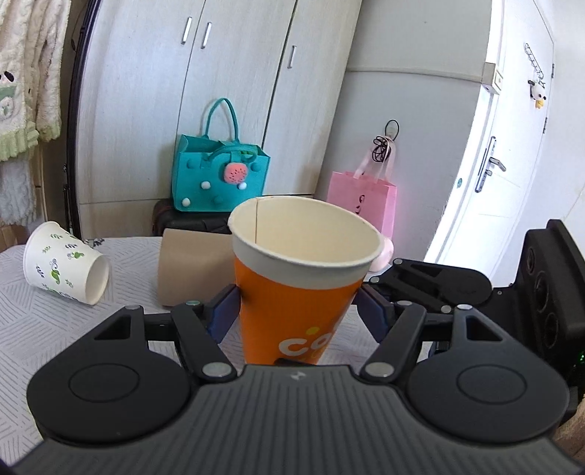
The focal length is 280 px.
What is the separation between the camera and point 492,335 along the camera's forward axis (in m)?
0.070

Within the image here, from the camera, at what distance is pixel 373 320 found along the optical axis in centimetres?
12.0

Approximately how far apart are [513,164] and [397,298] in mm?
1242

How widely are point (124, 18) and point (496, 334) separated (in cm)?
100.8

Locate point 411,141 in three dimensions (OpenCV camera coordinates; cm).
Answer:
(43.3, -34.7, 89.8)

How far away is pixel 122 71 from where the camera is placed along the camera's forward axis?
0.614m

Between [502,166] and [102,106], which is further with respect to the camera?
[502,166]

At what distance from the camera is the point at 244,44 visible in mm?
795

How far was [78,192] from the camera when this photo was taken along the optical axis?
2.315 ft

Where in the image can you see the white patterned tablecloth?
[52,330]

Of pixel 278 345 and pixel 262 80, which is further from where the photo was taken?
pixel 262 80

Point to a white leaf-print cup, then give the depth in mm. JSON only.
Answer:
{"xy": [66, 268], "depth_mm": 186}

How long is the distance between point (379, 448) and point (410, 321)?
55 millimetres

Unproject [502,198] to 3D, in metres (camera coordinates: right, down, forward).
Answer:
(0.973, -0.169, 1.000)

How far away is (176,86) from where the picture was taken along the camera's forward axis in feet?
2.448

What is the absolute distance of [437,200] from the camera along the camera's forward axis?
829 millimetres

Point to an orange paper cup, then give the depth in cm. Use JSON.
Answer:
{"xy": [293, 292], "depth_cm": 12.3}

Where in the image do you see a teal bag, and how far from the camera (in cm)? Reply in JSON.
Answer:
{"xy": [222, 182], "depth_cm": 80.9}

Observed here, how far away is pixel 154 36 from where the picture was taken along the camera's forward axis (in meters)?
0.611

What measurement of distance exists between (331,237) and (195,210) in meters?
0.726

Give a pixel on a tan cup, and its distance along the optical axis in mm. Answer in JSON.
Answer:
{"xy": [197, 269], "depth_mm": 229}

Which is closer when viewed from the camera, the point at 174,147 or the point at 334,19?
the point at 174,147
